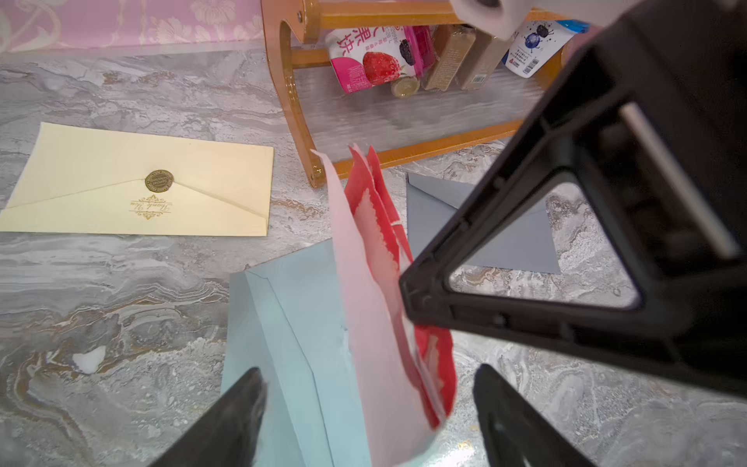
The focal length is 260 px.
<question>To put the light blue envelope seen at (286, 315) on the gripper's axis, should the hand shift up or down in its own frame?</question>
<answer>down</answer>
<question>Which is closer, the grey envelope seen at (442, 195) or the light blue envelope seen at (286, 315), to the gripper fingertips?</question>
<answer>the light blue envelope</answer>
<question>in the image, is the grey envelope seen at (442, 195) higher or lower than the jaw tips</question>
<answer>higher</answer>
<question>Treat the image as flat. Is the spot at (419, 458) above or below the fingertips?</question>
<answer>below</answer>
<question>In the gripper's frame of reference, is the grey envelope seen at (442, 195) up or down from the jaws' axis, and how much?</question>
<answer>3.3 cm down</answer>
